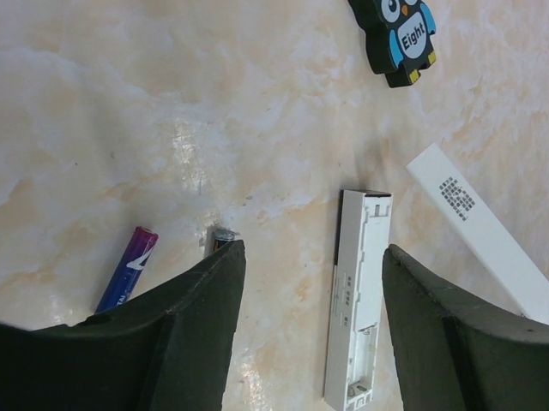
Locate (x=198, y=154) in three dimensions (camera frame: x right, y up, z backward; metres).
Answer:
(-0.037, 0.025, -0.185)

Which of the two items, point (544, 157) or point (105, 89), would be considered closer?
point (105, 89)

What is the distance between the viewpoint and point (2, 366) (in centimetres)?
4.2

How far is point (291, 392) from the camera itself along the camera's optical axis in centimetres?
24.3

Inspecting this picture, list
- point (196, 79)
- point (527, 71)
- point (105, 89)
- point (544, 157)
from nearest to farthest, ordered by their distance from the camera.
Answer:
1. point (105, 89)
2. point (196, 79)
3. point (527, 71)
4. point (544, 157)

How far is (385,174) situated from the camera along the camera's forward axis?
0.266 m

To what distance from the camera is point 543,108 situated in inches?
16.17

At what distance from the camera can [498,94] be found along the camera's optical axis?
34.5 centimetres

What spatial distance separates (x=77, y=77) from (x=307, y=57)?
0.119 meters

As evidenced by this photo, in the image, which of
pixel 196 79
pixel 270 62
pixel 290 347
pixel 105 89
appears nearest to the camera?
pixel 105 89

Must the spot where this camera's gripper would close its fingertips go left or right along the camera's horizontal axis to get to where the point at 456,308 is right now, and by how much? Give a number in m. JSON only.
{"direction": "right", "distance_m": 0.026}

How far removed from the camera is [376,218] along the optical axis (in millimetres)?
232

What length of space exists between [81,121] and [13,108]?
22mm

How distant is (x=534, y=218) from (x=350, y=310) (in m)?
0.353

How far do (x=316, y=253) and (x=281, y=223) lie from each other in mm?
36

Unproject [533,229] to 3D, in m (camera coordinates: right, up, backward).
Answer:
(0.331, -0.030, -0.442)

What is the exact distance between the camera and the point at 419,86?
0.899 ft

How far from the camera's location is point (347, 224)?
23.6 centimetres

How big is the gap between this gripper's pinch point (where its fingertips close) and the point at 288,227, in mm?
75

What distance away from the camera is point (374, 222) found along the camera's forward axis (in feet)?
0.758

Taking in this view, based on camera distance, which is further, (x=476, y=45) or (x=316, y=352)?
(x=476, y=45)

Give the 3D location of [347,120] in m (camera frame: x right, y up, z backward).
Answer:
(0.048, 0.055, -0.237)

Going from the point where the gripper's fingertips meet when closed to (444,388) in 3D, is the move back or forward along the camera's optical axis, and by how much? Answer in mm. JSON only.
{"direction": "back", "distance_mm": 74}

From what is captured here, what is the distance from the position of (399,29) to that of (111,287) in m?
0.216

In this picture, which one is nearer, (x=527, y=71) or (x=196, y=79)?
(x=196, y=79)

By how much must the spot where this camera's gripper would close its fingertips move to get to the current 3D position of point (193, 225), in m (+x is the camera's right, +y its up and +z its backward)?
(-0.055, 0.009, -0.041)

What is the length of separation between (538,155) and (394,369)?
1.046ft
